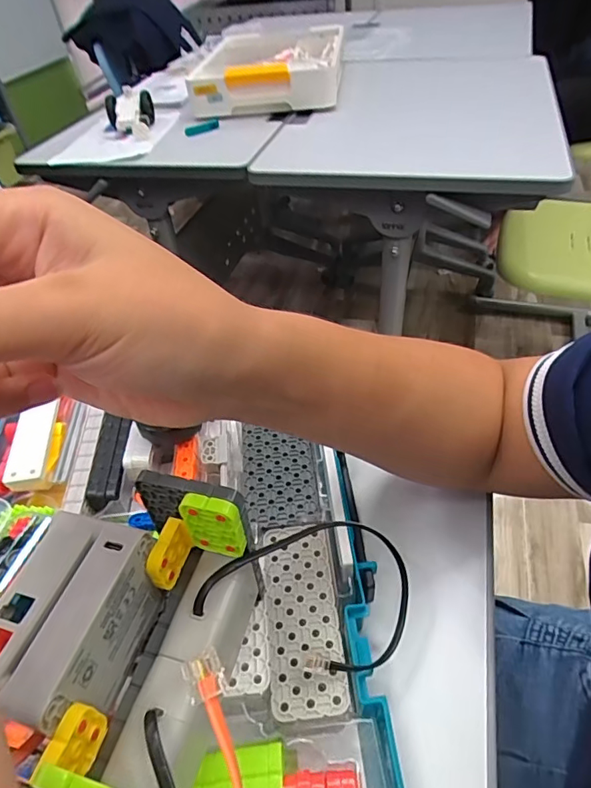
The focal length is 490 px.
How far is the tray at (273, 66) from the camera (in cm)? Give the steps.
Endpoints: (185, 78), (341, 68)
Actual span ~ 34.1 cm
Span in pixels = sqrt((341 - 185)**2 + (78 - 68)**2) = 156 px
Distance = focal length * actual span / span in pixels = 490 * 34.1 / 156 = 107.1 cm
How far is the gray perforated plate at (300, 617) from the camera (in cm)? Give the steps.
Endpoints: (290, 545), (313, 719)
Actual span ~ 9.6 cm
Span in pixels = sqrt((313 - 290)**2 + (719 - 545)**2) = 176 px
Distance = focal length * actual span / span in pixels = 490 * 9.6 / 176 = 26.7 cm
